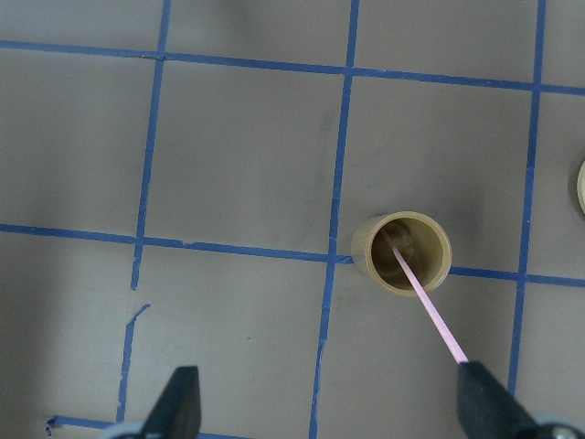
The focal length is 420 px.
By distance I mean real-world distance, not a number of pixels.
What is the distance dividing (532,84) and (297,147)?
0.31 meters

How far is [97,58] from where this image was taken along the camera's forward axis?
0.55 metres

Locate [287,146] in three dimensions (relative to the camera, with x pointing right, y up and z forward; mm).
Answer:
(-13, 89, 540)

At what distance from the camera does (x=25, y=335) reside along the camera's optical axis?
0.54 m

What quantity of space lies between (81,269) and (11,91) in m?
0.25

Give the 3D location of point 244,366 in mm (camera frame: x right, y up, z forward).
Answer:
(-67, -189, 535)

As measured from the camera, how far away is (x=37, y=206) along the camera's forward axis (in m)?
0.55

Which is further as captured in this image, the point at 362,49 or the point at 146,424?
the point at 362,49

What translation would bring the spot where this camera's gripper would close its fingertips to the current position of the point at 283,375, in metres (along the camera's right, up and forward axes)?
(-0.028, -0.140, 0.374)

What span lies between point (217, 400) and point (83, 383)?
6.84 inches

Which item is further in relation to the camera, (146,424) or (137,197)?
(137,197)

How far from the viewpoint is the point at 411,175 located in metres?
0.54

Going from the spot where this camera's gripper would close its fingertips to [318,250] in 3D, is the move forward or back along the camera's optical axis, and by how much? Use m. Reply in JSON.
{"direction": "forward", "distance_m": 0.376}

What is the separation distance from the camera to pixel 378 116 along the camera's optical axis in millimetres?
537

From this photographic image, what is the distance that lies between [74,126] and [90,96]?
44 mm

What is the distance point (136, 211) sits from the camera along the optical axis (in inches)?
21.39

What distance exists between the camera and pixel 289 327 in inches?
21.05

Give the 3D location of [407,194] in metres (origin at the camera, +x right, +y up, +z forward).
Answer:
(0.138, 0.028, 0.534)

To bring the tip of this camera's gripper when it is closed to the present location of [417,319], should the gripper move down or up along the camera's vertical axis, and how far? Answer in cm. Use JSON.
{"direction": "down", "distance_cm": 6.9}

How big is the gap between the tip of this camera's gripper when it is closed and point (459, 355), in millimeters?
213

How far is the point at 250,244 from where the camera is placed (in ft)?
1.77

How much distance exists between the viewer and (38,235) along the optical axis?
1.793 ft

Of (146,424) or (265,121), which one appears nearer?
(146,424)

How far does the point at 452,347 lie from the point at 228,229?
306 millimetres

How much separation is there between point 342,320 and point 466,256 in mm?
176
